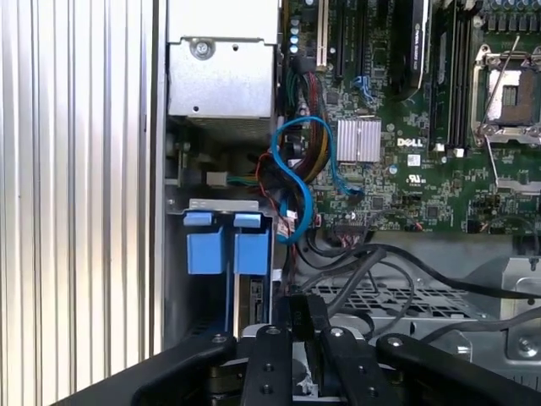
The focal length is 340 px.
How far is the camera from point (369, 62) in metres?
0.337

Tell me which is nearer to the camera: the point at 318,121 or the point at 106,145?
the point at 318,121

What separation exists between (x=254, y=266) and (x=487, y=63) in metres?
0.314

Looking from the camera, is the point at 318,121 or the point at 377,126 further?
the point at 377,126

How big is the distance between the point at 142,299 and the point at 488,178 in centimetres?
39.8

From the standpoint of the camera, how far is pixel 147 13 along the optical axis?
36.5cm

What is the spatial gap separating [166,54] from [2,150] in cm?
29.9

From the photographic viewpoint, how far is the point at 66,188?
37.3 cm

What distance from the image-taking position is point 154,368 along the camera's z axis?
90mm

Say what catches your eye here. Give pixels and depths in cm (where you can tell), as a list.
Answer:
- blue wire [305, 198]
- small dark plug [301, 326]: 14.0 cm
- green board [423, 126]: 34.0 cm

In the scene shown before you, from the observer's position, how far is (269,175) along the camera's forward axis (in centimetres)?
27.4

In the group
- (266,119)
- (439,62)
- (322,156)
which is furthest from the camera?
(439,62)

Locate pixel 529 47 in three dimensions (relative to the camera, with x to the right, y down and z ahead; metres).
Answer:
(0.261, -0.161, 0.334)

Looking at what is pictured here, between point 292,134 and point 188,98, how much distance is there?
5.80 inches

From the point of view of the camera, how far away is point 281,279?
27.3 cm

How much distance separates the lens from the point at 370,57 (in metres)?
0.336

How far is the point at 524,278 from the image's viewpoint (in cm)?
26.7

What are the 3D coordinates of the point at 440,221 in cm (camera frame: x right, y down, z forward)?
(17.7, 1.5, 34.8)
